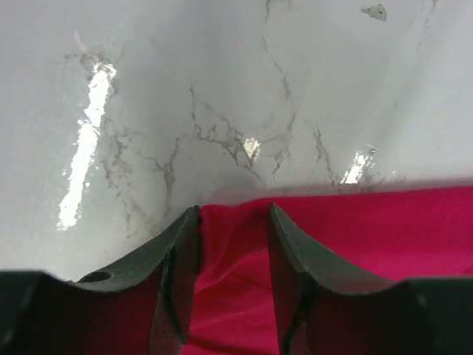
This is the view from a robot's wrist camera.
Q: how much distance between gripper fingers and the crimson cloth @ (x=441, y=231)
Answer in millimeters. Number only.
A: 114
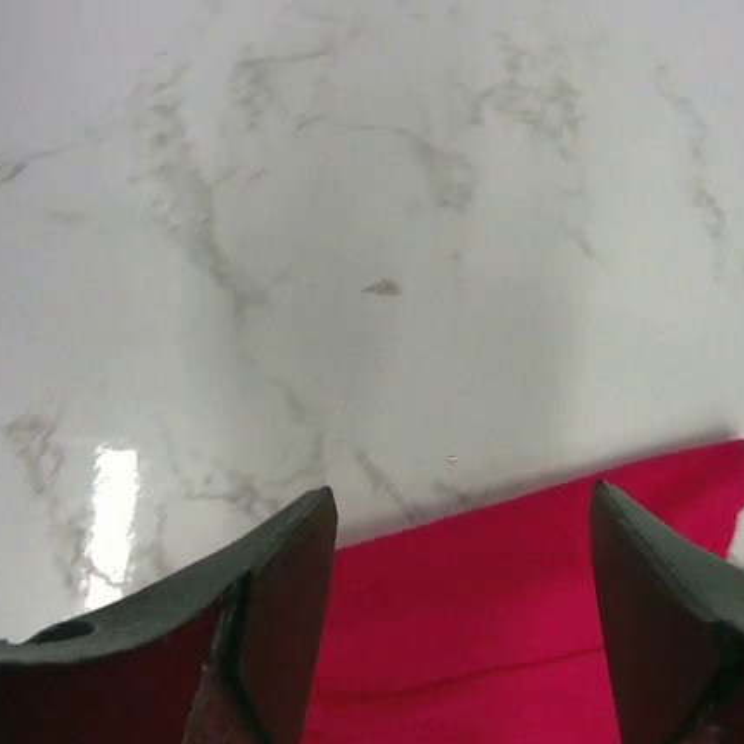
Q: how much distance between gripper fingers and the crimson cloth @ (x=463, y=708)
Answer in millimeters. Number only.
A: 121
